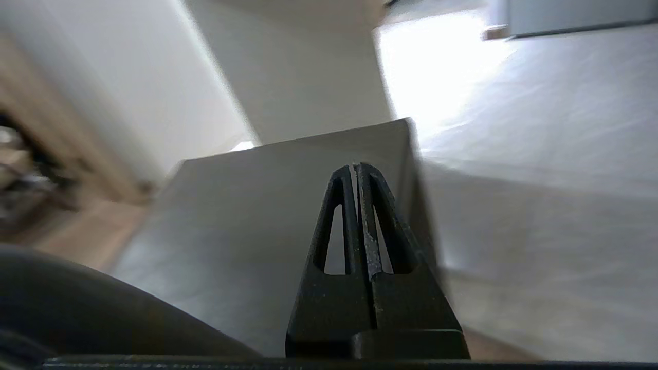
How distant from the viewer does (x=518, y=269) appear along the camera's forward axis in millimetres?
860

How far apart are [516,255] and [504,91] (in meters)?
0.950

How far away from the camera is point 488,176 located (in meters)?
1.147

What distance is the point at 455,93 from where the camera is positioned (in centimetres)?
164.9

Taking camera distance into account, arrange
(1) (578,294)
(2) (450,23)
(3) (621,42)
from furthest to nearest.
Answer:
(2) (450,23) → (3) (621,42) → (1) (578,294)

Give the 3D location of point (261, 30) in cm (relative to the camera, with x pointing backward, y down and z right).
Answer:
(-75.7, -35.6, -16.8)

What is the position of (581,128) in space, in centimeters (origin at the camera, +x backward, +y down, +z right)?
(-120.3, -20.5, 90.1)

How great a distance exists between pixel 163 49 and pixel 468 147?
57.97 inches

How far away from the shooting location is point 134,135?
1554 mm

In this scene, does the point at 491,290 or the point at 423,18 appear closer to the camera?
the point at 491,290

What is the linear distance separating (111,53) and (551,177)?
180.3 cm

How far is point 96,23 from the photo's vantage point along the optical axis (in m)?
1.366

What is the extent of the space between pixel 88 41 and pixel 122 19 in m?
0.177

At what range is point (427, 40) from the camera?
231.0cm

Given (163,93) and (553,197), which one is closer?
(553,197)

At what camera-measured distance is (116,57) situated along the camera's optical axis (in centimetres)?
143.8

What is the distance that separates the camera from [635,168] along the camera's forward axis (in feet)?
3.279

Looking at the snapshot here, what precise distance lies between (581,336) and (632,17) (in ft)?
5.422

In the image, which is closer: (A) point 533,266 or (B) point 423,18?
(A) point 533,266

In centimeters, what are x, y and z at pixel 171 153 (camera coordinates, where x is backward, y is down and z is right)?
(-170.5, -16.3, -84.5)

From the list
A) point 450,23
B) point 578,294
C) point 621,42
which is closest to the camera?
point 578,294

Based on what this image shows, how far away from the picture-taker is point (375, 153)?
46.1cm

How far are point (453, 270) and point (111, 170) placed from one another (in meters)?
1.637
